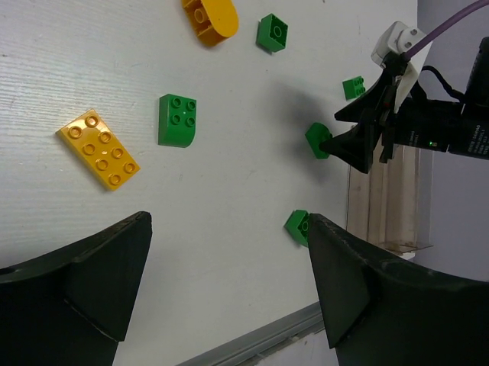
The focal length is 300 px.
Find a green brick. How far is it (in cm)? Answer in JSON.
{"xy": [298, 223], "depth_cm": 41.0}
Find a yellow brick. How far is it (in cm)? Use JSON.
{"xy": [87, 135], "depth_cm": 23.9}
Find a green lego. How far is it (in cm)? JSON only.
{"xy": [177, 110], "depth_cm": 29.0}
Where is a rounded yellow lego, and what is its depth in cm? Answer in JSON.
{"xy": [212, 18], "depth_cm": 29.9}
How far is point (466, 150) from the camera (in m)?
0.320
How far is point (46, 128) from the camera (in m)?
0.238
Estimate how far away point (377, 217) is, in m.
0.598
